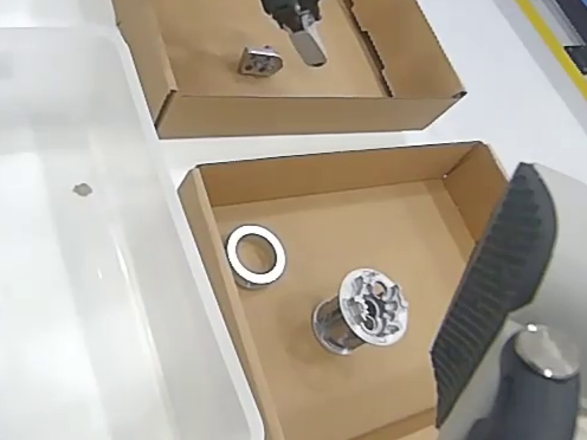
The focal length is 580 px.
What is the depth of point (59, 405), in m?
0.341
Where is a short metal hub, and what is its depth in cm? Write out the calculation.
Location: (371, 310)
Edges: (331, 350), (395, 284)
Span in the image = √((395 - 331)² + (350 - 284)²) = 92 px
Physical span ≈ 6.7 cm
Distance = focal length × physical span / span in the image = 580 × 6.7 / 92 = 42.2 cm
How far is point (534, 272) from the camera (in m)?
0.083
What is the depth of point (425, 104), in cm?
53.6
